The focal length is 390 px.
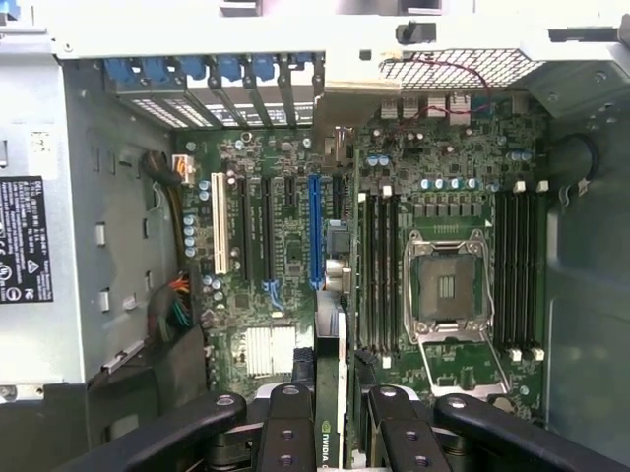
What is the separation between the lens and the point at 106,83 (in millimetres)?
225

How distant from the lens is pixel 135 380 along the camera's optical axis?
0.732 feet

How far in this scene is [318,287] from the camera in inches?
13.34

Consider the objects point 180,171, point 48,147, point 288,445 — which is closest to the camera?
point 288,445

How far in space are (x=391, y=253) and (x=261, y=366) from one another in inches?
6.02

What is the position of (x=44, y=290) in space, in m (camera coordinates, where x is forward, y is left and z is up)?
(0.196, 0.138, -0.026)

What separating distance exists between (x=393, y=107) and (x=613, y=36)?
148mm

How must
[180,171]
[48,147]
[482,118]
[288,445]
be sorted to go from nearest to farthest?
[288,445], [48,147], [180,171], [482,118]

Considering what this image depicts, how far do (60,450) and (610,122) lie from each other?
0.395 metres

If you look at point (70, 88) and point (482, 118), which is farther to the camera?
point (482, 118)

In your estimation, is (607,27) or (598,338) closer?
(607,27)

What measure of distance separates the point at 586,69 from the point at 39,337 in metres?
0.338

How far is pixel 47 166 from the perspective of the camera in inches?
7.54

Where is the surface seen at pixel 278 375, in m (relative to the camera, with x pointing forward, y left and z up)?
(0.346, 0.032, -0.121)

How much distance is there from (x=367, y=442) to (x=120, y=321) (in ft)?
0.639

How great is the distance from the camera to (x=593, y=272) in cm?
29.2

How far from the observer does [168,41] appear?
0.182 metres

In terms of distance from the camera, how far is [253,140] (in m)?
0.336

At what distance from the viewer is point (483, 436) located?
9.0cm

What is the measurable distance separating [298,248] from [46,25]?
22.4cm

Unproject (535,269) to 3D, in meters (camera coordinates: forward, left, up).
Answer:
(0.343, -0.197, -0.026)

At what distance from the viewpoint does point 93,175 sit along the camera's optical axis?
21.4 cm

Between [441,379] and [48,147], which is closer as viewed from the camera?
[48,147]
